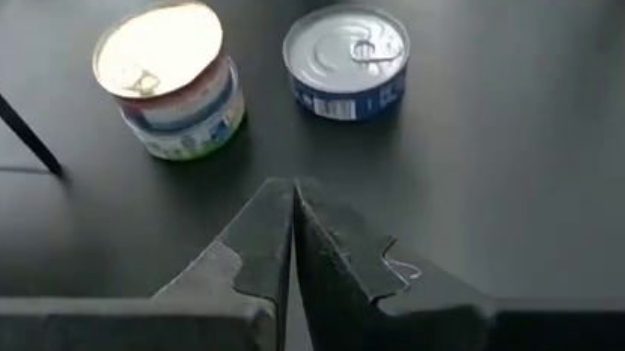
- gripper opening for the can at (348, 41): 8cm
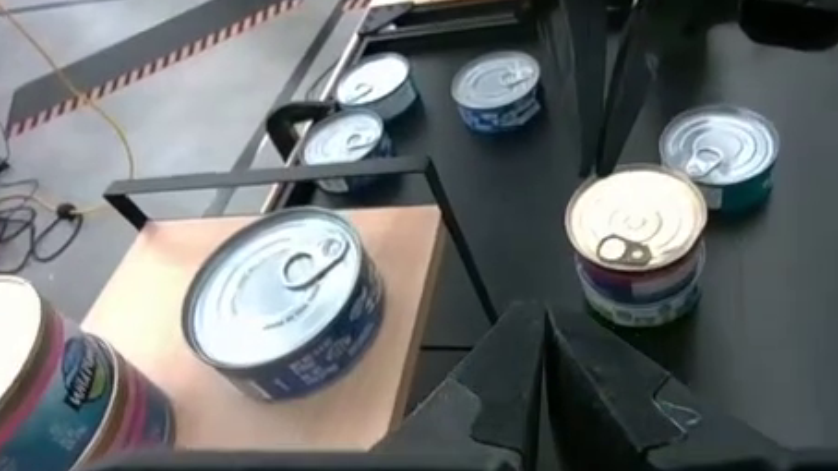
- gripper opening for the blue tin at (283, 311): 8cm
